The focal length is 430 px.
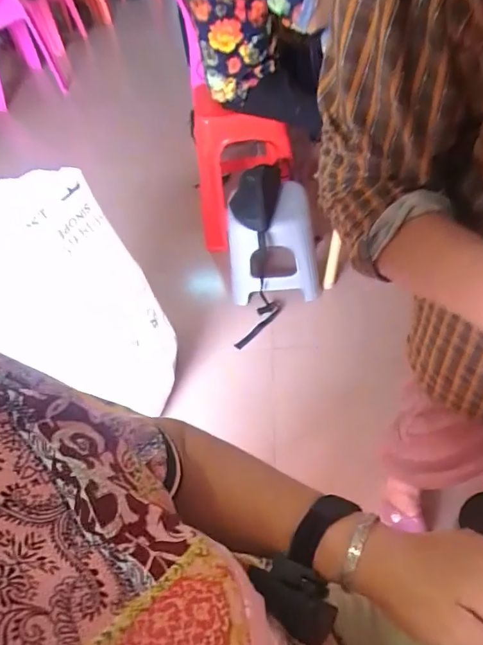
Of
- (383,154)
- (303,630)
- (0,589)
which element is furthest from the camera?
(383,154)

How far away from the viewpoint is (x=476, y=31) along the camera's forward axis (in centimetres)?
22.3

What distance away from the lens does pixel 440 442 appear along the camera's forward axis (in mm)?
544

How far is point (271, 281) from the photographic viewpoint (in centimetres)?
147.0

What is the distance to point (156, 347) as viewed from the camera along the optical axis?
3.822ft

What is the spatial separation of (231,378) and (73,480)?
4.173 ft

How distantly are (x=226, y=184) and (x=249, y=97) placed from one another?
0.730m

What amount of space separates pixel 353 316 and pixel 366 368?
19.1cm

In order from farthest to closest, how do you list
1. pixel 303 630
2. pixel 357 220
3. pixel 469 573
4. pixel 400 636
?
1. pixel 400 636
2. pixel 357 220
3. pixel 303 630
4. pixel 469 573

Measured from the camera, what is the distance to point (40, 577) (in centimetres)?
17.2

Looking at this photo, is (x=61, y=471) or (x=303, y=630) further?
(x=303, y=630)

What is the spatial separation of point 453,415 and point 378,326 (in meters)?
0.922

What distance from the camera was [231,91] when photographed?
138.3 centimetres

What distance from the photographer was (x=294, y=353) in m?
1.448

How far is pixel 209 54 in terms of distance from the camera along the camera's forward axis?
51.75 inches

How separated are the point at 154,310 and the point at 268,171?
2.009 feet

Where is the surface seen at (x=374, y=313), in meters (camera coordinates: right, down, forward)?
(0.445, -0.027, 1.392)

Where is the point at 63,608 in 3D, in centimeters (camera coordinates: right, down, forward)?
(-7.0, 11.4, 17.1)

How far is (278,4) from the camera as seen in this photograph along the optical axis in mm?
1091

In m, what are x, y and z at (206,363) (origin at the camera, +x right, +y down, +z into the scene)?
(-0.118, 0.152, 1.546)

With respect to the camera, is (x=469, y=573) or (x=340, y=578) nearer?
(x=469, y=573)

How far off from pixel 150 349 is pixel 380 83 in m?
0.973

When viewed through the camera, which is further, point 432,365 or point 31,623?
point 432,365
